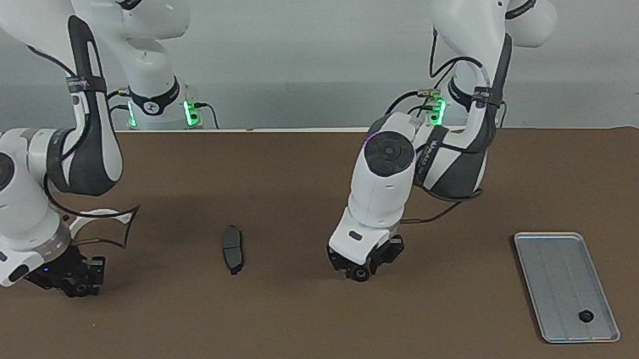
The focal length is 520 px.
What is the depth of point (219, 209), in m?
1.103
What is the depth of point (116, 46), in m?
1.151
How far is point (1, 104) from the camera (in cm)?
191.4
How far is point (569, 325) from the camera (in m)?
0.951
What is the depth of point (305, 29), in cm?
174.0
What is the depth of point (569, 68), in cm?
191.5
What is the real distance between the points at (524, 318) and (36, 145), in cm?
86.5
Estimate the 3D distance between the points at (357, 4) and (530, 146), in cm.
78.8
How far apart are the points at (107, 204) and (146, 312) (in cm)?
28.4
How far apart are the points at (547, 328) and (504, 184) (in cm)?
34.9
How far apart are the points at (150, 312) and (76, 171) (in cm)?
31.5
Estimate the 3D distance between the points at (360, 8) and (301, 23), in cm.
19.9
